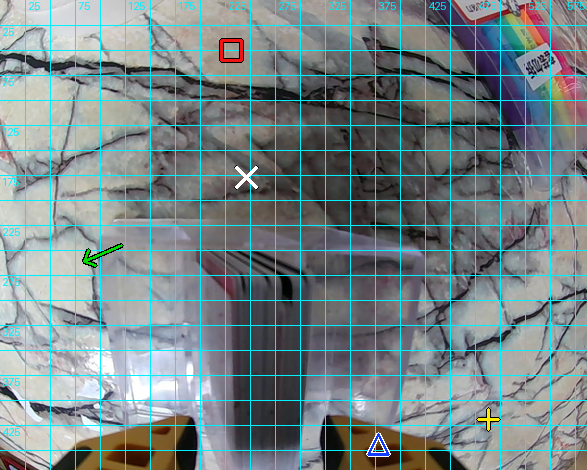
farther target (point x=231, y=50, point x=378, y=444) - point x=231, y=50
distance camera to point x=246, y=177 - 14.4cm
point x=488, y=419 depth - 17.4cm
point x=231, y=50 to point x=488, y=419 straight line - 27.5cm
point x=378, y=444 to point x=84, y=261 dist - 15.0cm
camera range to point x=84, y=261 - 14.2cm
